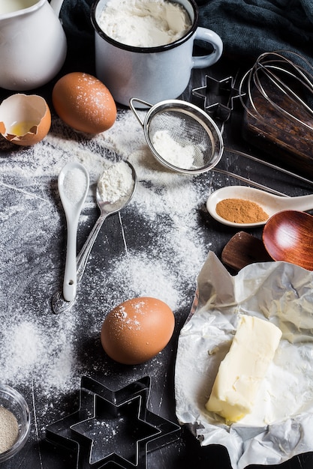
Query: Work out how long the star-shaped cookie cutter seen at (x=112, y=427) is.
Result: About 9.3 centimetres
Query: Estimate the brown egg seen at (x=137, y=330)'s real width, not how big it looks in the image.
Result: About 4.4 centimetres
Query: Which is further off, the brown egg seen at (x=137, y=330) or the metal sieve?
Result: The metal sieve
Query: Planning a pinch grasp: is the block of butter narrower than the 5.2 centimetres finger gap?
Result: Yes
